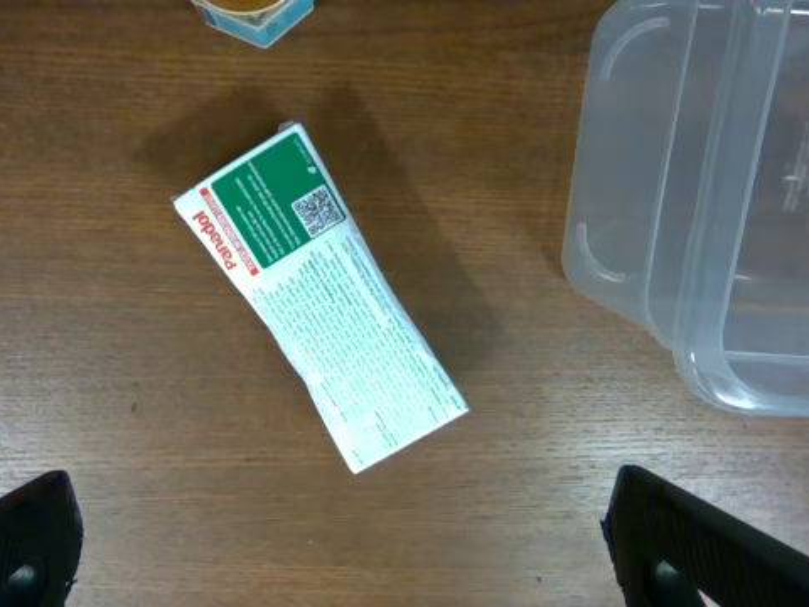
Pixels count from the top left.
To face the green label head-on, the hand should translate 24 mm left and 23 mm up.
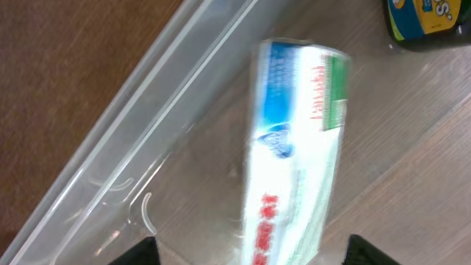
To face the dark bottle head-on, the hand should translate 75 mm right and 70 mm up.
